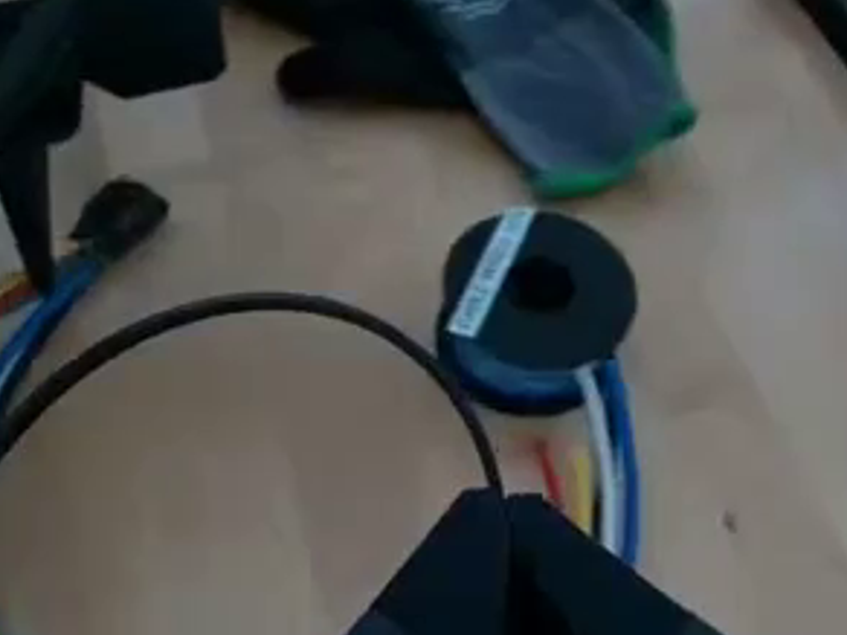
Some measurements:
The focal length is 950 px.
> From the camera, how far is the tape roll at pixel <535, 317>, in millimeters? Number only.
331
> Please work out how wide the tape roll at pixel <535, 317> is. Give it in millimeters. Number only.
66
